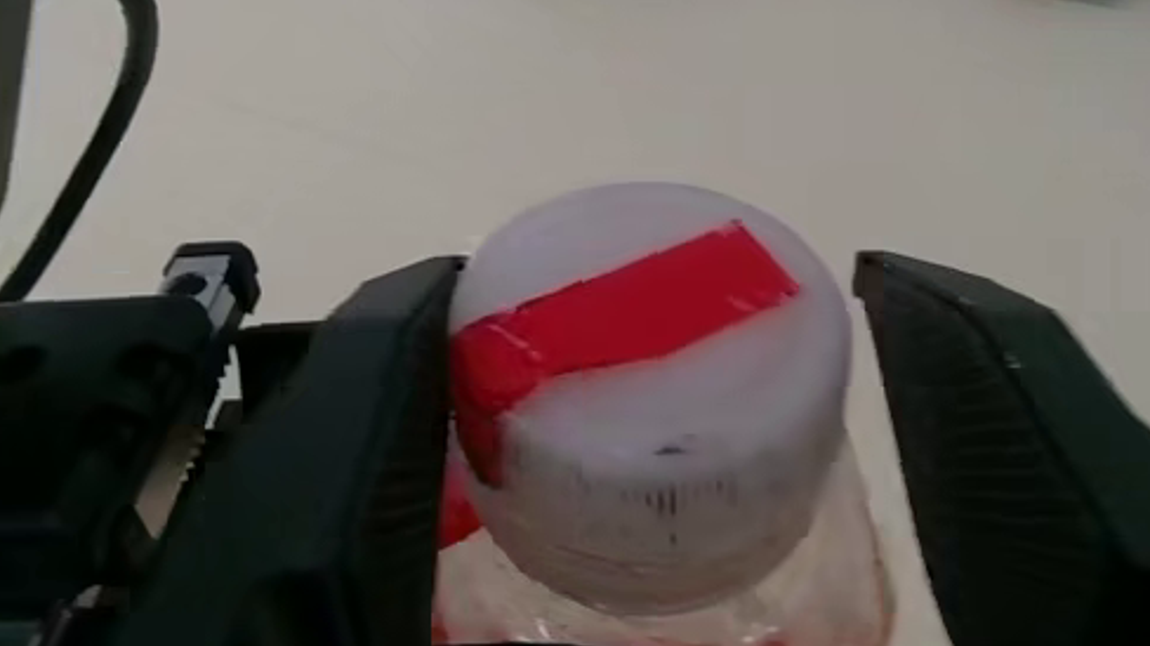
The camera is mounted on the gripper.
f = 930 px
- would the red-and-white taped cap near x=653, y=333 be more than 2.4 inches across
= no
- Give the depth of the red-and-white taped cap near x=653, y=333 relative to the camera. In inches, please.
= 3.5
